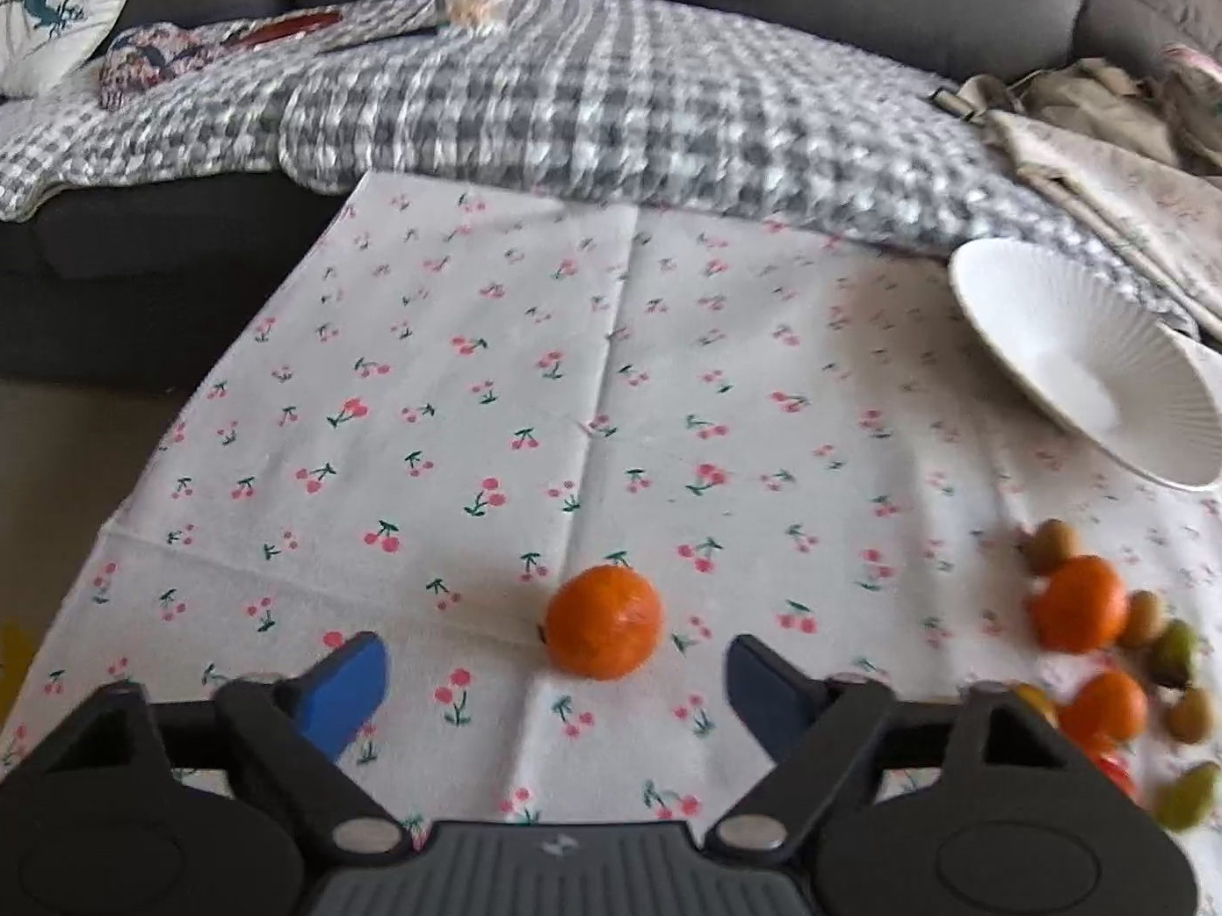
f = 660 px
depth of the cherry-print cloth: 287 millimetres.
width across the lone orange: 37 millimetres.
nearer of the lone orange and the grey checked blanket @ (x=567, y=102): The lone orange.
